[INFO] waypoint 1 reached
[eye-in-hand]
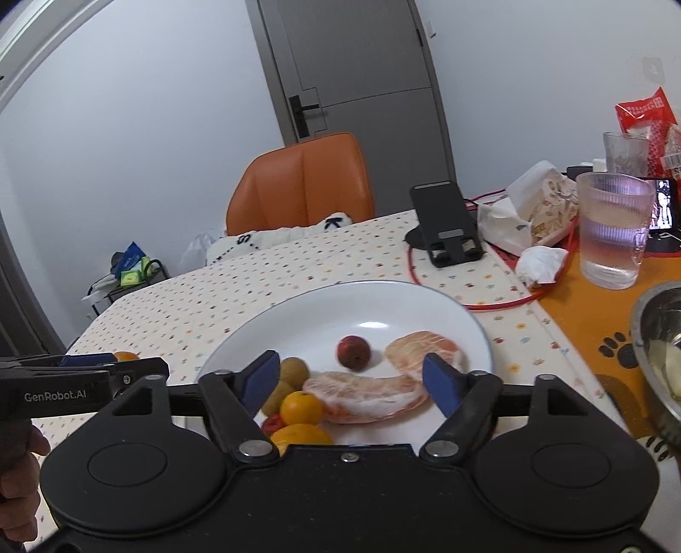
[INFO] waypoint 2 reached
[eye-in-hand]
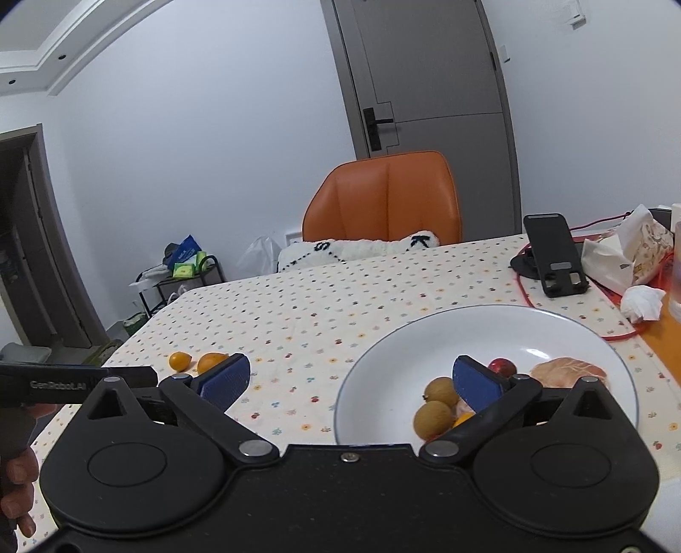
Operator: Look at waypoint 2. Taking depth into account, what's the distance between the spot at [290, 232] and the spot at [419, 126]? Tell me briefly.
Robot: Close to 94.8 cm.
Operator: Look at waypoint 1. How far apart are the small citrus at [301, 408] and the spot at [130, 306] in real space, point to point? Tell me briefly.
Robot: ~51.3 cm
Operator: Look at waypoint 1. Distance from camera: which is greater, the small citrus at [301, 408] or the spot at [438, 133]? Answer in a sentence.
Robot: It's the spot at [438, 133].
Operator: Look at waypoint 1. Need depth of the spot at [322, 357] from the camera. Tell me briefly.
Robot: About 25.6 cm.
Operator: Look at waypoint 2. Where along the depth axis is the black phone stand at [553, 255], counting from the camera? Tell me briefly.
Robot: Roughly 33.5 cm.
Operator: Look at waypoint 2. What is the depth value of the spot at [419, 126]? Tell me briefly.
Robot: 152.5 cm, roughly.
